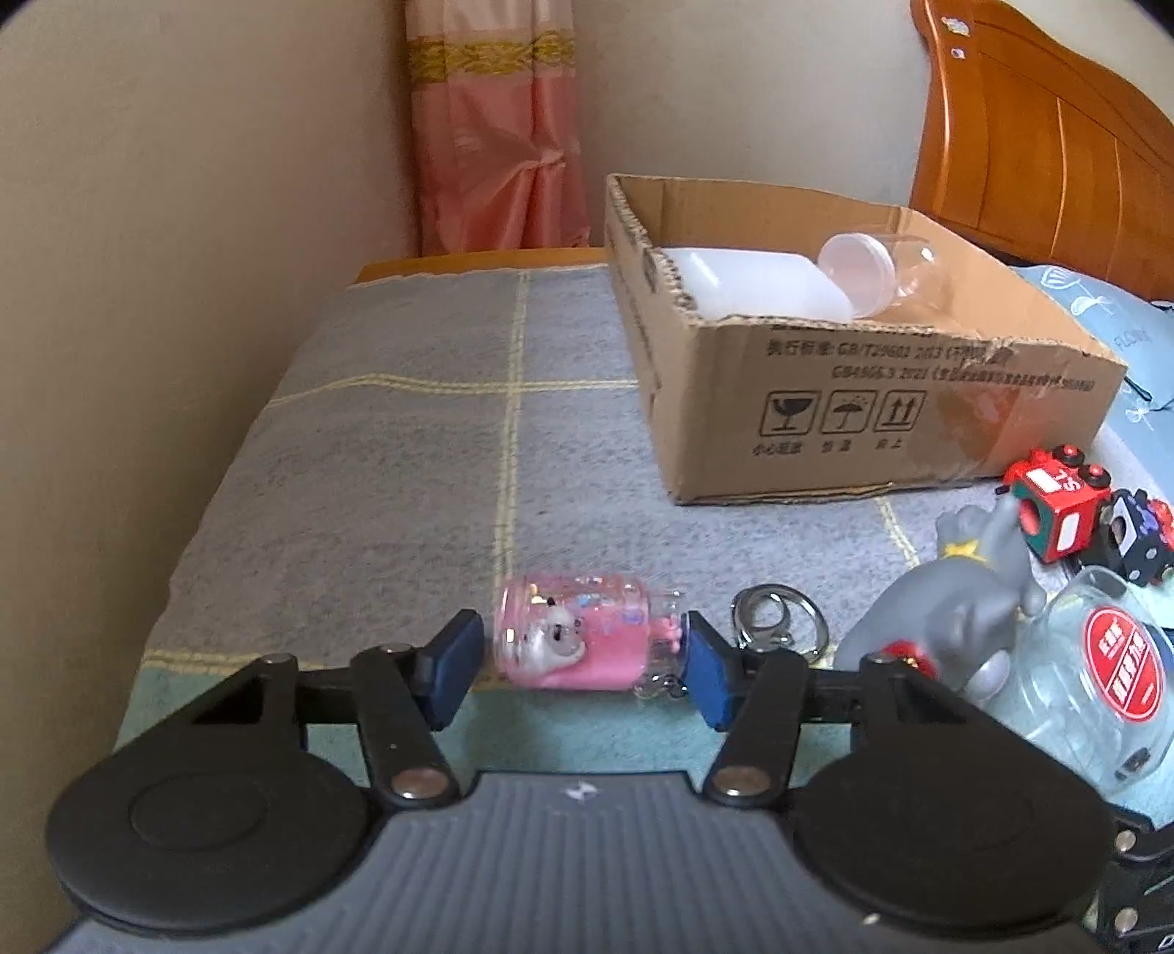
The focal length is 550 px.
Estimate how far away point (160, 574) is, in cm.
21.8
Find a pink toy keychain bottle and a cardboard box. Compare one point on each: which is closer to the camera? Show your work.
Pink toy keychain bottle: pixel (605, 630), depth ≈ 12.8 cm
Cardboard box: pixel (756, 409), depth ≈ 17.2 cm
Compare the depths: 12.8 < 17.2
Answer: pink toy keychain bottle
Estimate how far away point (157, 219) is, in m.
0.20
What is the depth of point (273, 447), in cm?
22.4
